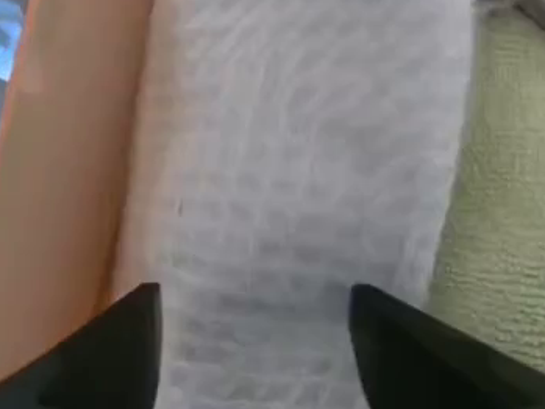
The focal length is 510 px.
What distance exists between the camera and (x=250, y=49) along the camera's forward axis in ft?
0.375

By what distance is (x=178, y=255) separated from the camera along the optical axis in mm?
115

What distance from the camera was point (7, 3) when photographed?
88.6 centimetres

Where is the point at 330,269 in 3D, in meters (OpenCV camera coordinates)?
(0.012, 0.014, 0.107)

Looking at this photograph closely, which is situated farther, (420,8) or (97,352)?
(420,8)

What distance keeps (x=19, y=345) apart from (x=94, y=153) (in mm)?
51

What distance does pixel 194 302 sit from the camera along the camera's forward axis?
0.112 meters

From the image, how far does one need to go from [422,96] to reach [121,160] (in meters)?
0.076

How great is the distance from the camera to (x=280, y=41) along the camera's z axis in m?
0.112

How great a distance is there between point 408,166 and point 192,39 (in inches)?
2.27

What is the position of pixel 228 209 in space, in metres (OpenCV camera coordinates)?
(-0.010, 0.001, 0.111)

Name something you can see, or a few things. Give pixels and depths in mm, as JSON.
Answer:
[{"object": "orange wall", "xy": [58, 177], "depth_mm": 116}, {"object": "light grey roll", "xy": [299, 177], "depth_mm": 108}]

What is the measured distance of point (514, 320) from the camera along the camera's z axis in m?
0.103

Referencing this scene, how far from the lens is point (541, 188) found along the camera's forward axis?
106 mm

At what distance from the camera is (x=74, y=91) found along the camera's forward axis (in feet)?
0.374

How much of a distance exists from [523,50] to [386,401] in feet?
0.247

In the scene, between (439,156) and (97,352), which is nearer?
(97,352)
